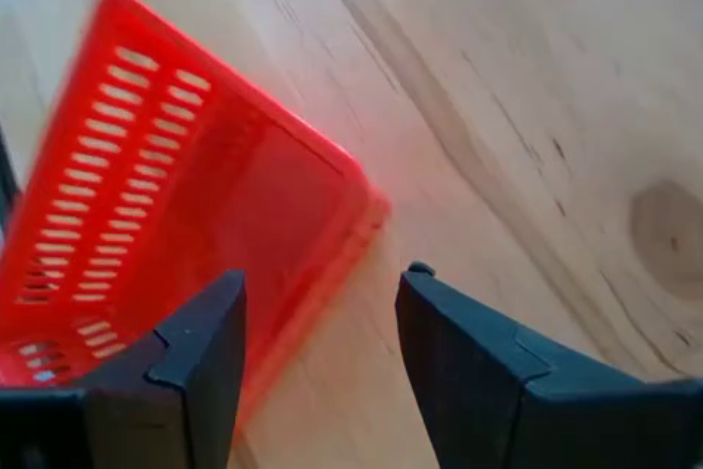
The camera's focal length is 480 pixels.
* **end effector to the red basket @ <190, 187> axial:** 3 in
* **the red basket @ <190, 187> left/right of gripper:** left
